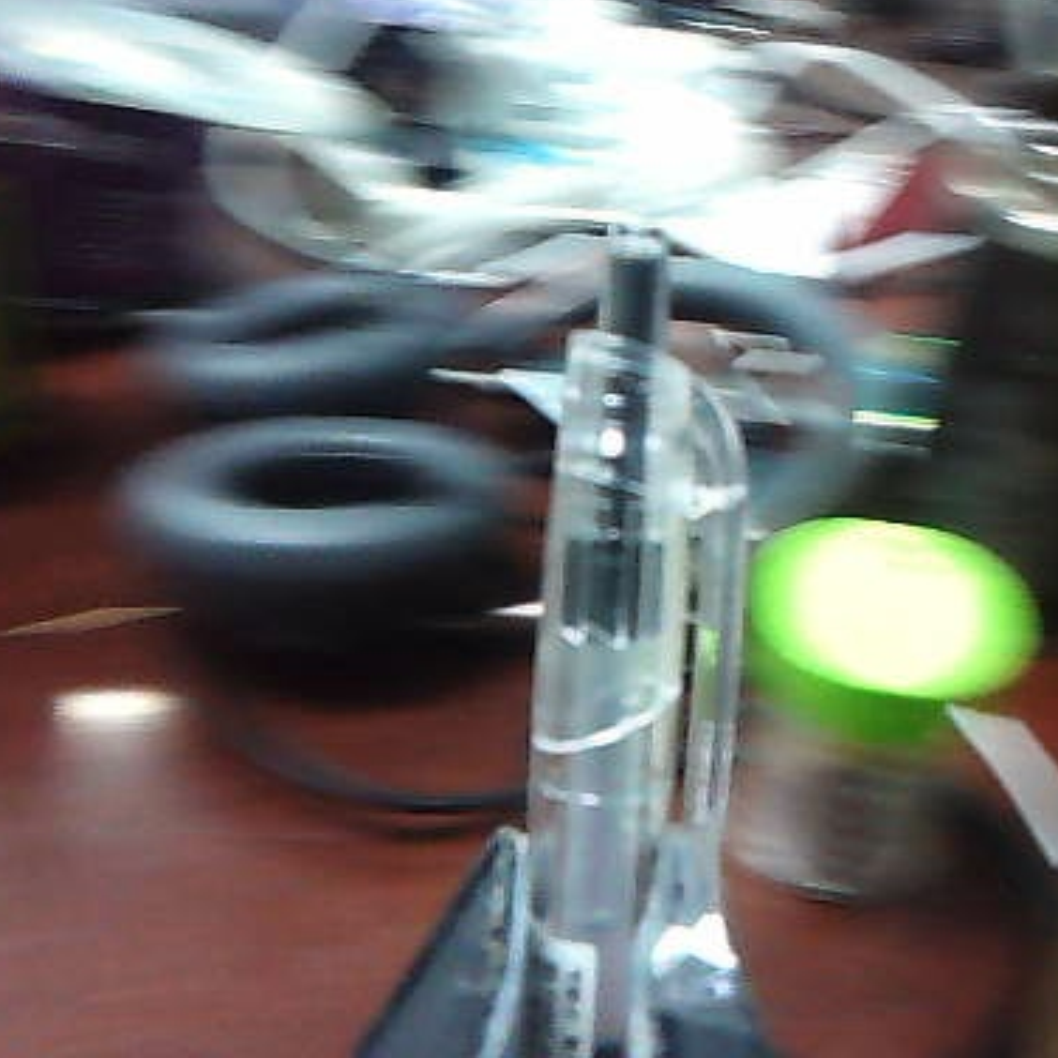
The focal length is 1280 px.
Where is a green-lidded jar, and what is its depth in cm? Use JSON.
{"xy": [887, 623], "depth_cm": 27.4}
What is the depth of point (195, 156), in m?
0.482
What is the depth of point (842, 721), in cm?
26.9
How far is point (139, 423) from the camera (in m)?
0.444
